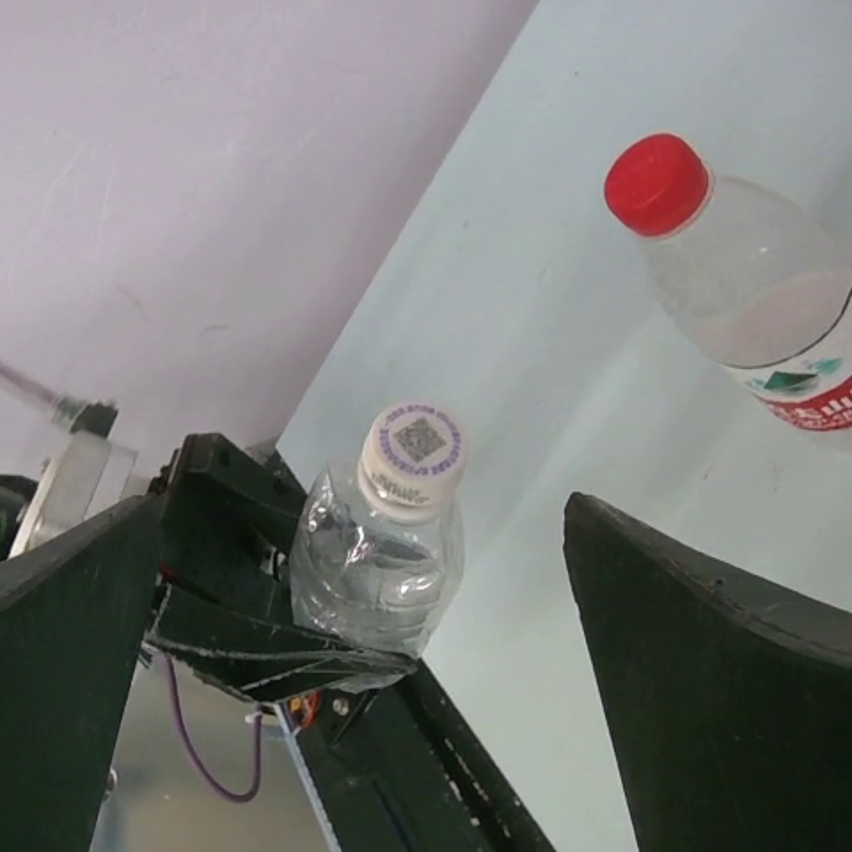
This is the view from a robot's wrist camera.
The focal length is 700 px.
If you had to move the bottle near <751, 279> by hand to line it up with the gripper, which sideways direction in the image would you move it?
left
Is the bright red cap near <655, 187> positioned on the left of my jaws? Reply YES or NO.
NO
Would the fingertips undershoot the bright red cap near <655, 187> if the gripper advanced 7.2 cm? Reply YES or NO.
YES
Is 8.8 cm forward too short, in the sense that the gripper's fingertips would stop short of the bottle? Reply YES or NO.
YES
